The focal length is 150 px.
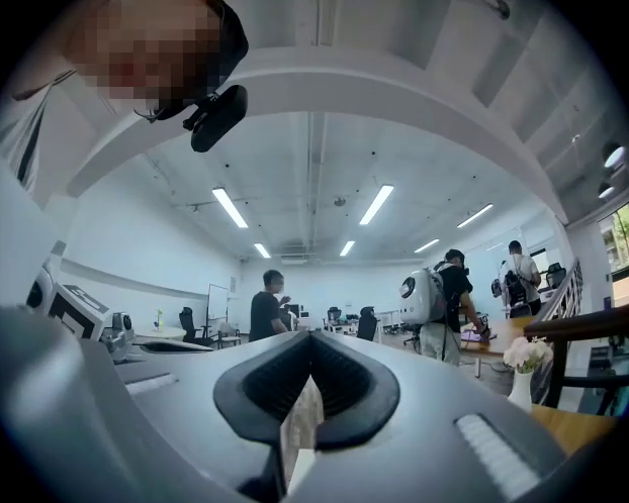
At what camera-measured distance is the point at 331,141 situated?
2.157m

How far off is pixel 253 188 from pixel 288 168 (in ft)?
2.934

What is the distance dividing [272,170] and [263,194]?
2.321ft

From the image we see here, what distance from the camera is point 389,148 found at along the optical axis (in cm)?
225.8

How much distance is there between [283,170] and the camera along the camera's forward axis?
2569mm

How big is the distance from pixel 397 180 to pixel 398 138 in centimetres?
106.7

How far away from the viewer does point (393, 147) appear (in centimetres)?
223.0

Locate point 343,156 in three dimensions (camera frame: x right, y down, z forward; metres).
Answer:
(0.508, -1.678, 2.432)

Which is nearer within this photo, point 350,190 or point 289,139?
point 289,139

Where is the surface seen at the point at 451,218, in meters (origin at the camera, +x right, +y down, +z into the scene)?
(4.620, -1.121, 4.150)

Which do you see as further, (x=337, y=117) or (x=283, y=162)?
(x=283, y=162)

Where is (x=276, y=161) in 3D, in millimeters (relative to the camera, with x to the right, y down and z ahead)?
(-641, -1546, 2365)

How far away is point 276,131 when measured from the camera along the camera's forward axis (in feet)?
6.136

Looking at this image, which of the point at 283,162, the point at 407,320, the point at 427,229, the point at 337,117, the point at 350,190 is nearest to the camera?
the point at 407,320

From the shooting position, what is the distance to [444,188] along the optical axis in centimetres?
308.1

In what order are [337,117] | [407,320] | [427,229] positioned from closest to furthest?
[407,320], [337,117], [427,229]

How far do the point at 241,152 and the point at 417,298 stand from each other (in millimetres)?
2951

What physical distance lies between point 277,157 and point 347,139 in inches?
46.08

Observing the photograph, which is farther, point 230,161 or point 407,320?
point 230,161

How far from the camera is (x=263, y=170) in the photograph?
2509 millimetres

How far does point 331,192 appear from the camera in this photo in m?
3.324

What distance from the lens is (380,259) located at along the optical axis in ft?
18.660

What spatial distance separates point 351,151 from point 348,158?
0.158 meters
